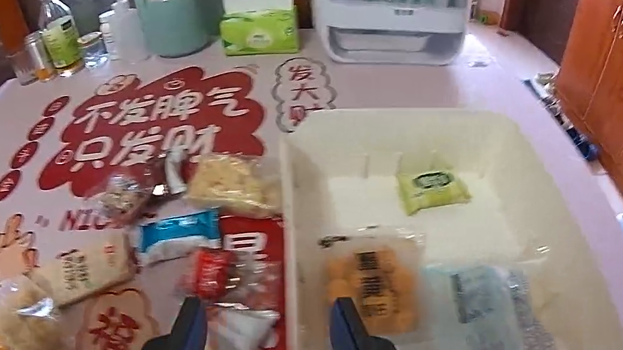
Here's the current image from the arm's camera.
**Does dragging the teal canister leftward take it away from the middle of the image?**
yes

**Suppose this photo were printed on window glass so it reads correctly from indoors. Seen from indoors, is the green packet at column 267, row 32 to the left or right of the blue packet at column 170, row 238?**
right

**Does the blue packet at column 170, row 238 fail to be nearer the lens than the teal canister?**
no

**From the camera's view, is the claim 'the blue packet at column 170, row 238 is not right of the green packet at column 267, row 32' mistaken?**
no

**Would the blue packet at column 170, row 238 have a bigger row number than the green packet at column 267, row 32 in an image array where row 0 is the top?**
yes

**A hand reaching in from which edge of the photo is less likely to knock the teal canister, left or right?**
right

